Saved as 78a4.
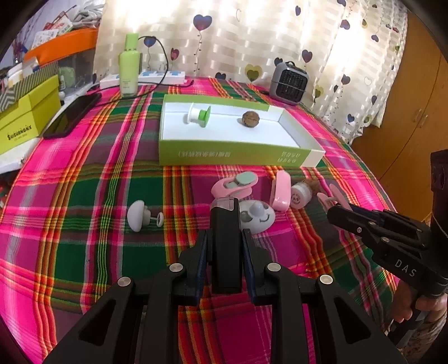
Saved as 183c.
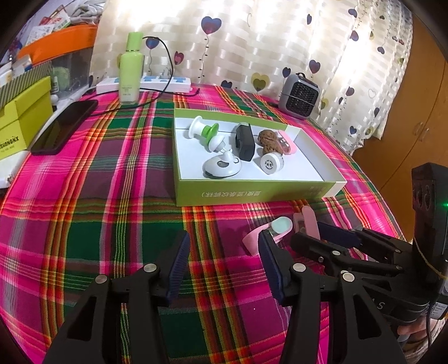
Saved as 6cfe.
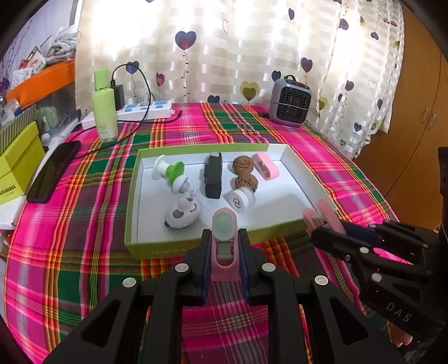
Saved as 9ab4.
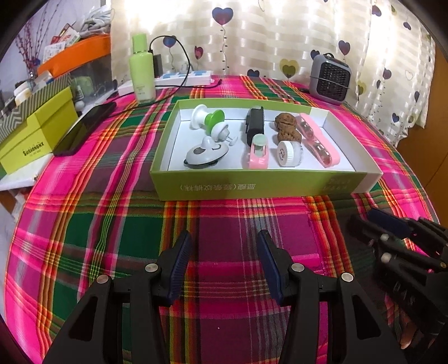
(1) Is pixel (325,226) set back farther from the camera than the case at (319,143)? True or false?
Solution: false
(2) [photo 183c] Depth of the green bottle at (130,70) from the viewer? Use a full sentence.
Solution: The green bottle at (130,70) is at a depth of 8.8 inches.
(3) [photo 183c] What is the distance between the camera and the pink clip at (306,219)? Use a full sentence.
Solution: The picture puts the pink clip at (306,219) at a depth of 6.2 inches.
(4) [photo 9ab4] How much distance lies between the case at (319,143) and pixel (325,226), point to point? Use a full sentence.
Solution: The direct distance between the case at (319,143) and pixel (325,226) works out to 4.1 inches.
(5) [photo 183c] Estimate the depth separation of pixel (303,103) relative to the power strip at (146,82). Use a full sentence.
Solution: Along the depth axis, pixel (303,103) lies beyond the power strip at (146,82) by 4.1 inches.
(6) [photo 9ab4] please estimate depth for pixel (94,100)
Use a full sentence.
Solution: Pixel (94,100) has a depth from the camera of 14.3 inches.
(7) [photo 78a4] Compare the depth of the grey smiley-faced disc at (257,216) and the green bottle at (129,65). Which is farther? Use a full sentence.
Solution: Of the grey smiley-faced disc at (257,216) and the green bottle at (129,65), the one sitting further away is the green bottle.
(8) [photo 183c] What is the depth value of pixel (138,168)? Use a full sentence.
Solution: Relative to the camera, pixel (138,168) sits at a depth of 6.8 inches.
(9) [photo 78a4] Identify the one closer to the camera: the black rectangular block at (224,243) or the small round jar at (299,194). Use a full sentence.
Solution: Of the black rectangular block at (224,243) and the small round jar at (299,194), the camera is closer to the black rectangular block.
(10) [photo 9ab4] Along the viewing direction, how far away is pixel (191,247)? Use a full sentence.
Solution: The distance from the camera to pixel (191,247) is 4.7 inches.
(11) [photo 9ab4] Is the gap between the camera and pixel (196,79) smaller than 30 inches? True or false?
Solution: true
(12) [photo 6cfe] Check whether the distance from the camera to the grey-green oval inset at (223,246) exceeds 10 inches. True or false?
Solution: false
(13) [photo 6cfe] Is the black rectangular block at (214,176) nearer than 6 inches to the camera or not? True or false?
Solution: false
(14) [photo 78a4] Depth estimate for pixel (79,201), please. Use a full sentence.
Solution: From where the picture was taken, pixel (79,201) is about 5.2 inches away.
